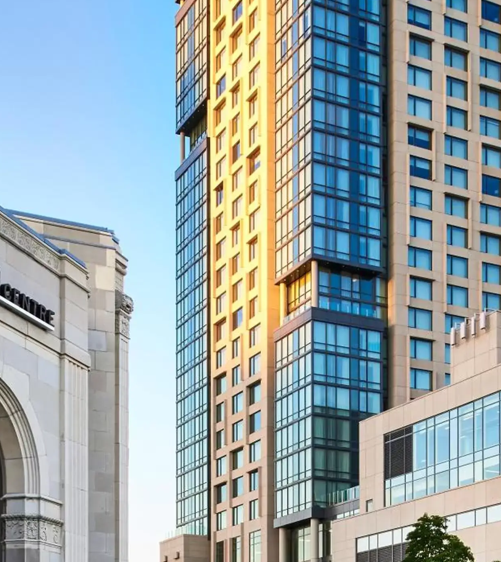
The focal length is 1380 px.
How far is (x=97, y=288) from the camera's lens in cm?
3592

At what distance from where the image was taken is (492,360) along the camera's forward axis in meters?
76.8

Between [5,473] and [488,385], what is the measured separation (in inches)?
1907

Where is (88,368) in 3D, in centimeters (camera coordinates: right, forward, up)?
(-389, 3368, -211)

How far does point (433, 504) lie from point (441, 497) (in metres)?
1.11

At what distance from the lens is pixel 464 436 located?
7699 cm

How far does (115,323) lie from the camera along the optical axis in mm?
35887

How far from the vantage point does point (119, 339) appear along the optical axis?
35862 mm

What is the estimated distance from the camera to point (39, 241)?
3158 centimetres

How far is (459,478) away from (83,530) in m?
47.9

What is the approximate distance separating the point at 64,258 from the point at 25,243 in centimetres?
171

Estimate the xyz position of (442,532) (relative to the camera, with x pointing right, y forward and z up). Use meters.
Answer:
(6.54, 47.19, -8.57)

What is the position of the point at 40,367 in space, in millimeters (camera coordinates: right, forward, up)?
(-4663, 31197, -1934)

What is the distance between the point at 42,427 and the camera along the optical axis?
30850mm

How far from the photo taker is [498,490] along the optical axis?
70563mm

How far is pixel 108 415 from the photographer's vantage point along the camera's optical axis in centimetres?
3504

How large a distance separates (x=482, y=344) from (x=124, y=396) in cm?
4540
